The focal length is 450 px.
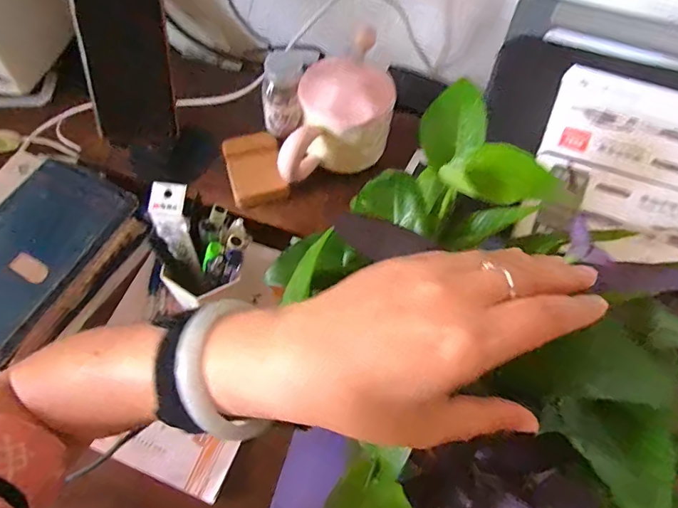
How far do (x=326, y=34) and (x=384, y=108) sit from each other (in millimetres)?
184

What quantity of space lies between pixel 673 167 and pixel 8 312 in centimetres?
58.5

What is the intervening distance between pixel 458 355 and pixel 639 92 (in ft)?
1.038

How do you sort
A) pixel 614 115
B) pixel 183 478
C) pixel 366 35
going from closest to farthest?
pixel 614 115 < pixel 183 478 < pixel 366 35

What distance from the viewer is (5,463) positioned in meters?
0.235

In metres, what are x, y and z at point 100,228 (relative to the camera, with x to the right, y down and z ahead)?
(-0.246, -0.027, 0.446)

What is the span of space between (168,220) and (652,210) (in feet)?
1.250

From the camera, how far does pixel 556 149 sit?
0.364 metres

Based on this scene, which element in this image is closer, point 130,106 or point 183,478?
point 183,478

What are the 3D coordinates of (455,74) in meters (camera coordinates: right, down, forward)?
(0.147, -0.229, 0.575)

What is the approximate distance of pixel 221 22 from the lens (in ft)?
2.170

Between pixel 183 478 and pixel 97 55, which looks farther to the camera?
pixel 97 55

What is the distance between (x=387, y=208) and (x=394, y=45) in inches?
14.94

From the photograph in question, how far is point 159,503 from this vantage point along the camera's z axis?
15.51 inches

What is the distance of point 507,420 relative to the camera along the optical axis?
20.6cm

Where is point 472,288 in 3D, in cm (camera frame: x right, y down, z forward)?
(5.5, 1.4, 18.8)

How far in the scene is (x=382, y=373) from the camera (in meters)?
0.175

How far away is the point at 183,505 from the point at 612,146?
47.4cm

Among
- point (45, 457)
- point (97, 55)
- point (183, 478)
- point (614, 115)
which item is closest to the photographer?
point (45, 457)

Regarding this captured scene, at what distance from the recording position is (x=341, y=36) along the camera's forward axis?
564 mm

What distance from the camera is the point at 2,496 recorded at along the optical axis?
8.86 inches

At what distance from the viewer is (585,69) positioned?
0.370 m

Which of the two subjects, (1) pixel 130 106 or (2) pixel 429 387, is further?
(1) pixel 130 106
